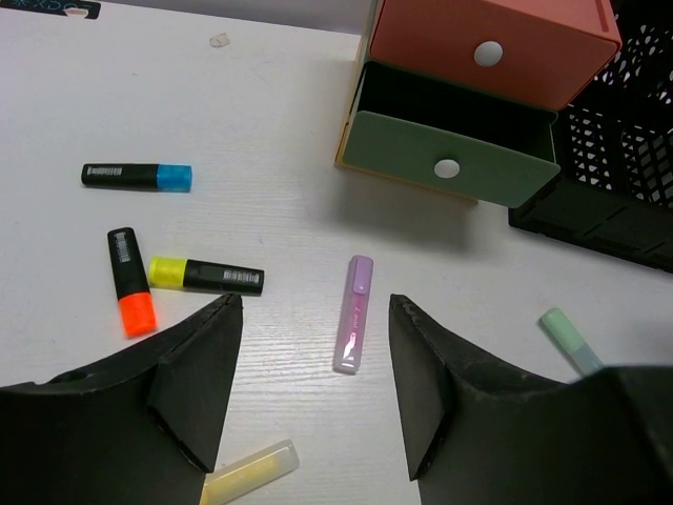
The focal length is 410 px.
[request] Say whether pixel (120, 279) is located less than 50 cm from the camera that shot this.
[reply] Yep.
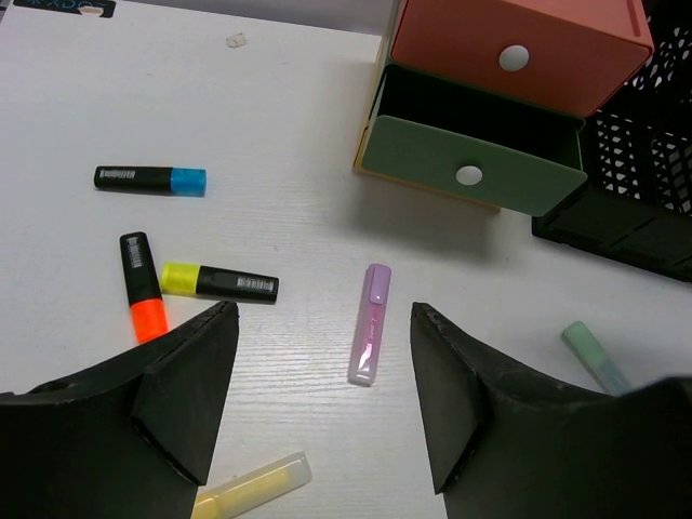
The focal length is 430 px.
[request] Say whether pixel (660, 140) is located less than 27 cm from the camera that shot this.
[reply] Nope.
